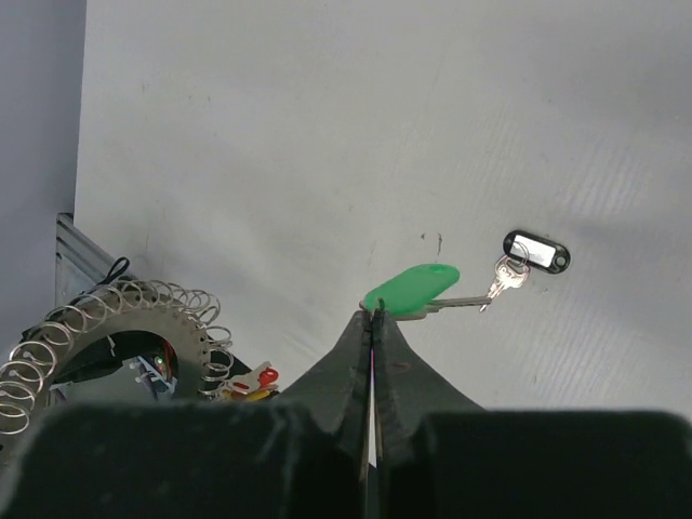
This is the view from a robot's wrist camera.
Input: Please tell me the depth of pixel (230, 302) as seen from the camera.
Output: approx. 0.556m
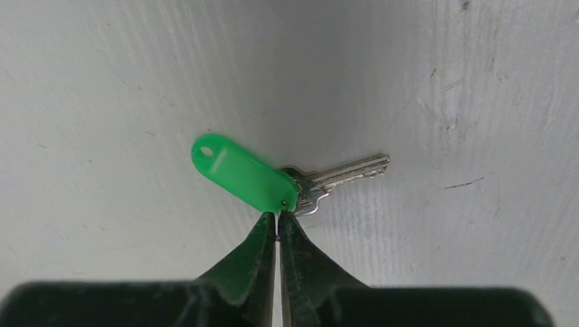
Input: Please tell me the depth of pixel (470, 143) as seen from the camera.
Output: approx. 0.130m
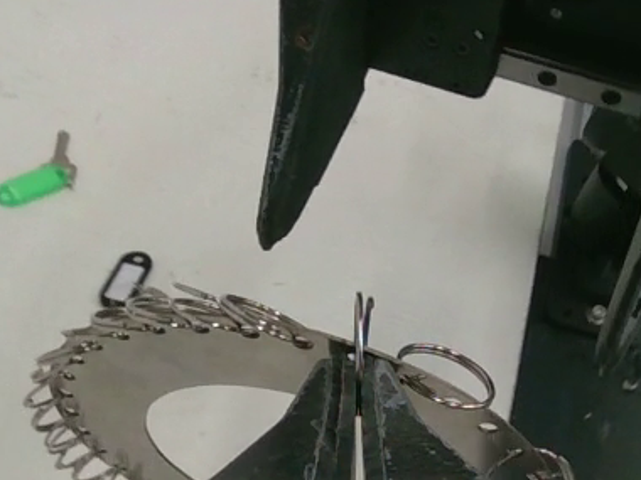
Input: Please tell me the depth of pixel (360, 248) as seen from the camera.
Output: approx. 0.499m
